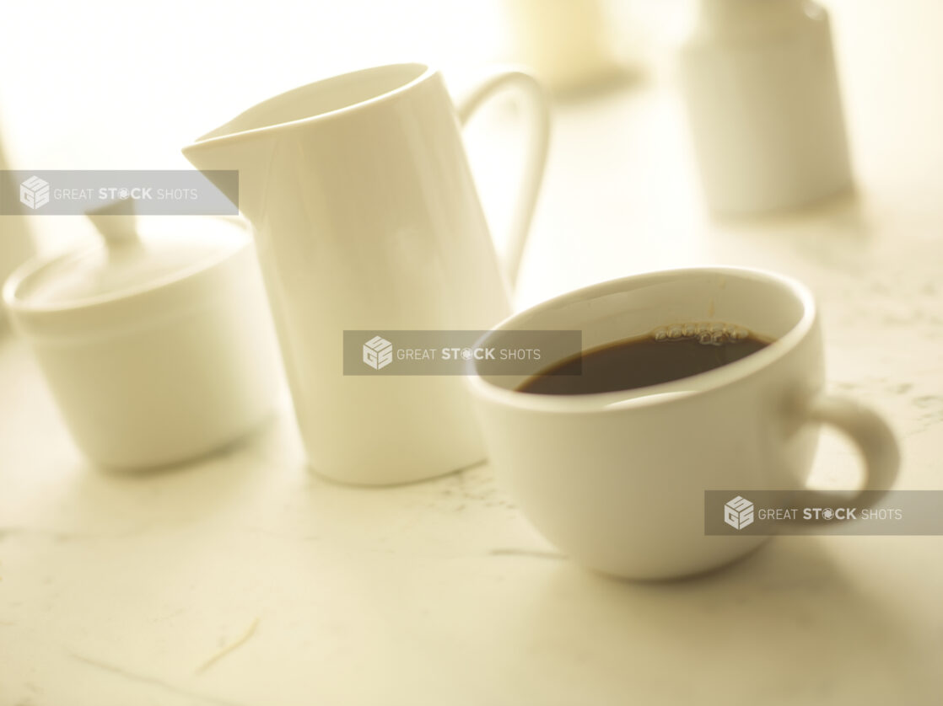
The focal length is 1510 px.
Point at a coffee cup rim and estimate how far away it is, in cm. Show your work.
Pixel: (661, 387)
Endpoints: (471, 385), (816, 312)
Size in the image = sqrt((816 - 471)**2 + (385 - 312)**2) = 353 px
Actual size ~ 8.5 cm
Depth = focal length * actual size / size in the image = 1510 * 8.5 / 353 = 36.4 cm
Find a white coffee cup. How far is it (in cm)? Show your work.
Pixel: (673, 425)
Endpoints: (503, 474), (821, 373)
Size in the image = sqrt((821 - 503)**2 + (474 - 373)**2) = 334 px
Actual size ~ 8.1 cm
Depth = focal length * actual size / size in the image = 1510 * 8.1 / 334 = 36.6 cm
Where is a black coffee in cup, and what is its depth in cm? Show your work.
Pixel: (646, 360)
Endpoints: (518, 387), (768, 341)
Size in the image = sqrt((768 - 518)**2 + (387 - 341)**2) = 254 px
Actual size ~ 6.8 cm
Depth = focal length * actual size / size in the image = 1510 * 6.8 / 254 = 40.4 cm
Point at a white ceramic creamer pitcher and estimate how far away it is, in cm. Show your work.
Pixel: (375, 254)
Endpoints: (361, 72), (392, 482)
Size in the image = sqrt((392 - 361)**2 + (482 - 72)**2) = 411 px
Actual size ~ 12.3 cm
Depth = focal length * actual size / size in the image = 1510 * 12.3 / 411 = 45.2 cm
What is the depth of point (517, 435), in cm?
37.4
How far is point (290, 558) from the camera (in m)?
0.453
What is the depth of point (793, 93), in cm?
60.0
